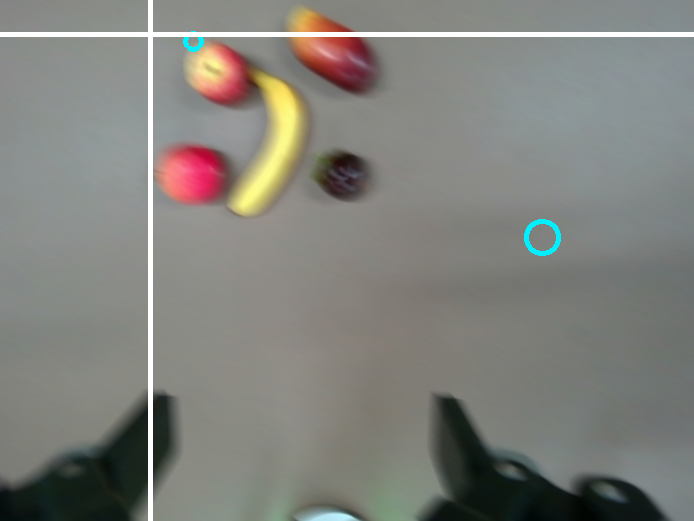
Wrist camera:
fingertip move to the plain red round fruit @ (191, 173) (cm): left: 16.4 / up: 12.4 / forward: 39.7
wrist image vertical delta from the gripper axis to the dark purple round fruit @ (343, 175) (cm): up: 12.2
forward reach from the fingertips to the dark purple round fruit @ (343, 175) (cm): 40.6
